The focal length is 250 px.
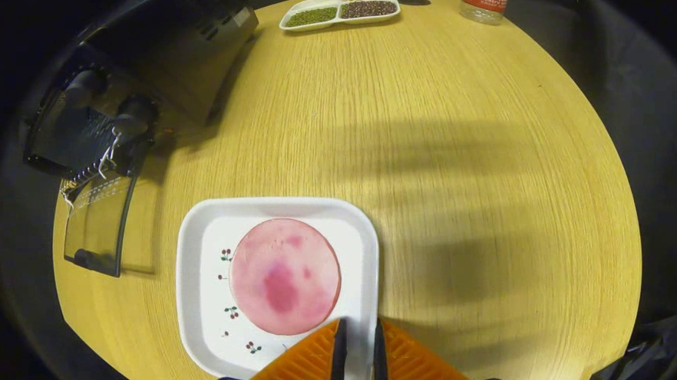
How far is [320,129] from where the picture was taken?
0.176 metres

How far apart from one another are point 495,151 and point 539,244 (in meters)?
0.073

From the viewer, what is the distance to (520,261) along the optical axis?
10.5 centimetres

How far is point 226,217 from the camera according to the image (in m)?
0.164

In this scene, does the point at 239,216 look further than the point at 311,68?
No

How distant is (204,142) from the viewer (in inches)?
8.51

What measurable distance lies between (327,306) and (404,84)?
0.191m

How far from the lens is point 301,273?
136mm

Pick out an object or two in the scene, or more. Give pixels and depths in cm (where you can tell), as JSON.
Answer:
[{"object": "black toaster oven", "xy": [176, 41]}, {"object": "white square plate", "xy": [200, 301], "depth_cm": 14.4}, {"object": "wooden table", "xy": [483, 172], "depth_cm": 13.2}]

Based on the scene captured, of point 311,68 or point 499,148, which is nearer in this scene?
point 499,148

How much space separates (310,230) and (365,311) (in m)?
0.062

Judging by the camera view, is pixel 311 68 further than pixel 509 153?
Yes

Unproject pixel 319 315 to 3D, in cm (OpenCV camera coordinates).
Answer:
(-1.3, 8.2, 12.5)

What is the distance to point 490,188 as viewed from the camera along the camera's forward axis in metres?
0.127

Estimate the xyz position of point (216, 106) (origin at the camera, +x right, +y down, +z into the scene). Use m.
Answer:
(-0.139, -0.112, 0.238)

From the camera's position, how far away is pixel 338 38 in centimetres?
23.5

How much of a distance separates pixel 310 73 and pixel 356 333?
245 millimetres

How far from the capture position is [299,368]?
7.6 centimetres
